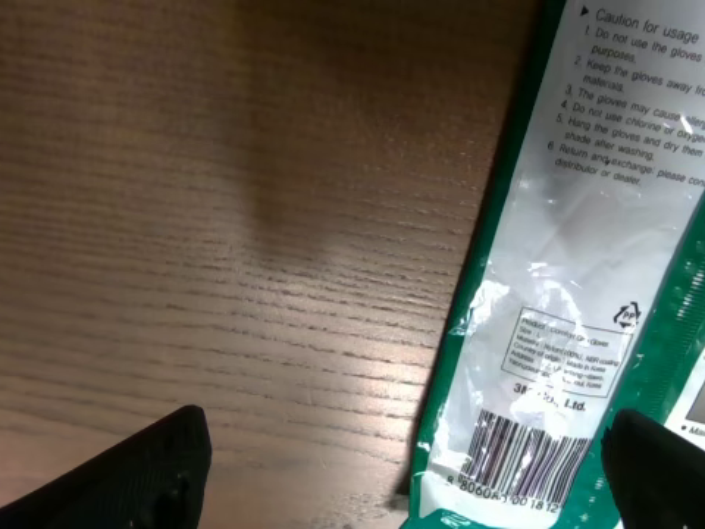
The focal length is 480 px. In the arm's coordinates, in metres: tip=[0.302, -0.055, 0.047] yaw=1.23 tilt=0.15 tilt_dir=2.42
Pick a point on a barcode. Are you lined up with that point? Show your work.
Barcode: pixel (523, 463)
Where the gripper would land: (391, 320)
Offset right in the image ~ 0.043 m
Offset up in the image ~ -0.045 m
Image right, in the arm's axes = (cos(yaw), sin(yaw)) = (cos(1.23), sin(1.23)) = (0.334, 0.942)
Image up, in the arm's axes = (-sin(yaw), cos(yaw)) = (-0.942, 0.334)
Move = offset right * image right + offset up * image up = 0.043 * (0.334, 0.942) + (-0.045) * (-0.942, 0.334) = (0.057, 0.025) m
New position = tip + move = (0.302, -0.055) + (0.057, 0.025) = (0.359, -0.030) m
Length of the move = sqrt(0.057**2 + 0.025**2) = 0.062 m
Lined up (within 0.02 m)? 0.062 >= 0.02, so no
